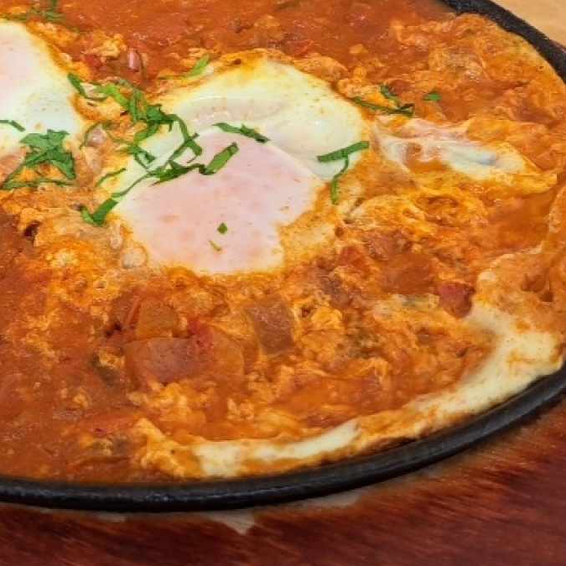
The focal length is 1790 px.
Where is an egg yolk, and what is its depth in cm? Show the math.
Position in the image: (223, 210)
Opposite edges: (133, 236), (319, 179)
Size in the image = sqrt((319 - 133)^2 + (236 - 179)^2) = 195 px
Physical size: about 3.9 cm
Depth = focal length * physical size / size in the image = 1790 * 3.9 / 195 = 35.8 cm
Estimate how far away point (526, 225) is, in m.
0.35
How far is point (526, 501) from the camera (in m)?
0.33
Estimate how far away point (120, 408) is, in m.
0.34
